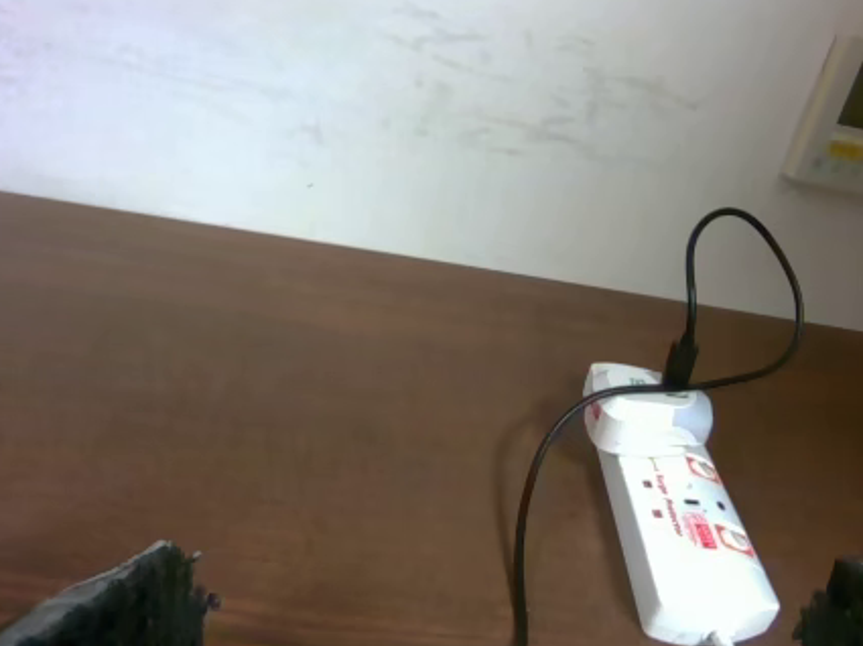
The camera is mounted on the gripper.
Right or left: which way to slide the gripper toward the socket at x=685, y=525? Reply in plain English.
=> To bring the tool in line with the socket at x=685, y=525, nudge it right.
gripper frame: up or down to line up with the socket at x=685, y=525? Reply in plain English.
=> In the gripper frame, the vertical direction toward the socket at x=685, y=525 is down.
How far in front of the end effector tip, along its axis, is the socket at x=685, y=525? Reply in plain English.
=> The approach depth from the fingertips to the socket at x=685, y=525 is about 7.6 in.
